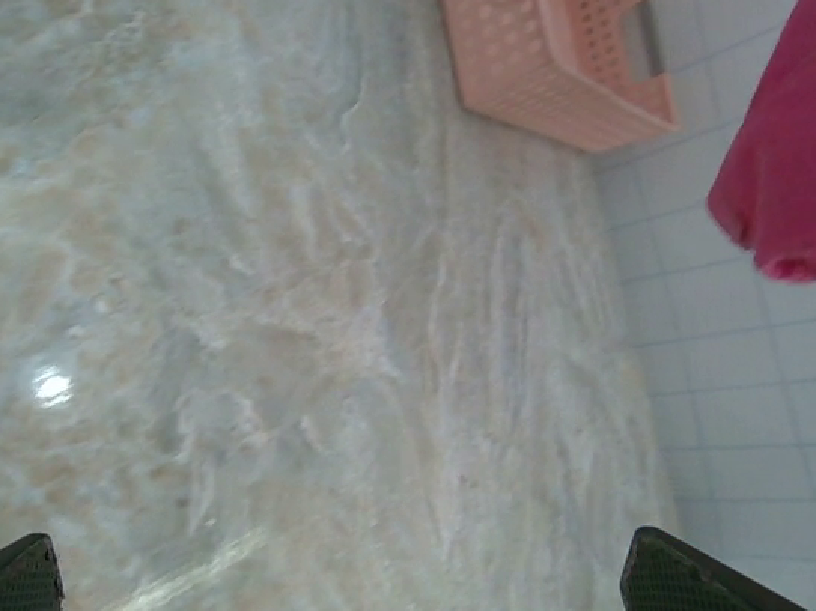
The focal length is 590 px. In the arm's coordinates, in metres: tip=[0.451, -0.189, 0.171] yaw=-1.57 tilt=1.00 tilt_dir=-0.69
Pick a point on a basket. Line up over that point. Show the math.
Basket: pixel (542, 65)
Spot straight below the gripper: (22, 533)
Gap right in the image ≈ 0.277 m
Gap up in the image ≈ 0.306 m
Image right, in the arm's axes = (cos(yaw), sin(yaw)) = (cos(-1.57), sin(-1.57)) = (0.001, -1.000)
Image up, in the arm's axes = (-sin(yaw), cos(yaw)) = (1.000, 0.001)
Move = gap right × image right + gap up × image up = 0.277 × (0.001, -1.000) + 0.306 × (1.000, 0.001) = (0.306, -0.277) m
Target = tip + move = (0.451, -0.189) + (0.306, -0.277) = (0.757, -0.466) m
Length of the move = √(0.306² + (-0.277)²) = 0.413 m
Lined up already (within 0.02 m)? 0.413 ≥ 0.02, so no
